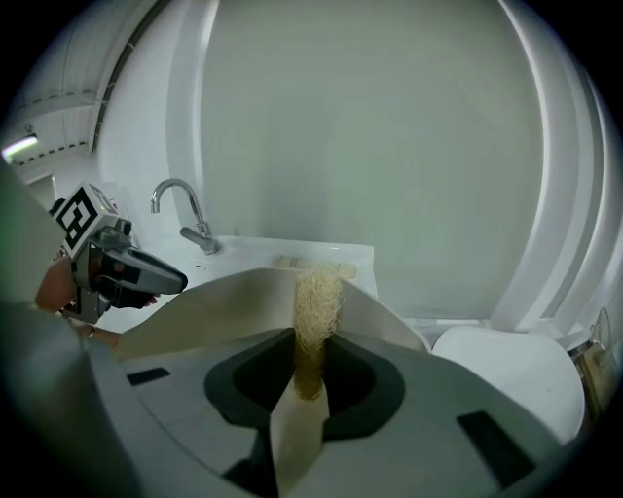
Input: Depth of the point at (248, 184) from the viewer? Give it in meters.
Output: 0.525 m
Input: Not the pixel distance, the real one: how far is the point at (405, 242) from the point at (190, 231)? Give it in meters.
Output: 0.667 m
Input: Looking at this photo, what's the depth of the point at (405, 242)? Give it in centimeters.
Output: 46.6 cm
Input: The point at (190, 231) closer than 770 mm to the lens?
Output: yes
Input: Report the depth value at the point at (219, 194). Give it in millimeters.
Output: 578 mm
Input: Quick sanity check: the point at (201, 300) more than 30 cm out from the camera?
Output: no
